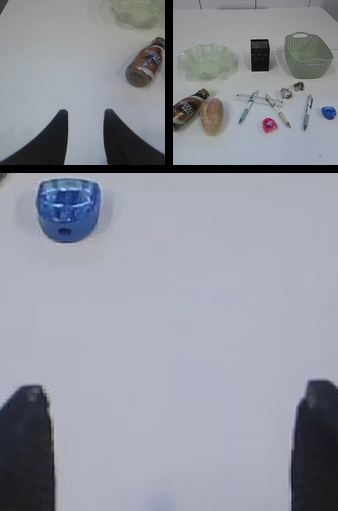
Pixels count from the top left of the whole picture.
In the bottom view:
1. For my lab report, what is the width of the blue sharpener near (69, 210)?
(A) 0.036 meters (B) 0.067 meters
A
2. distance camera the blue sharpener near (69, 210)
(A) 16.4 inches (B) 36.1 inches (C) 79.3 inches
A
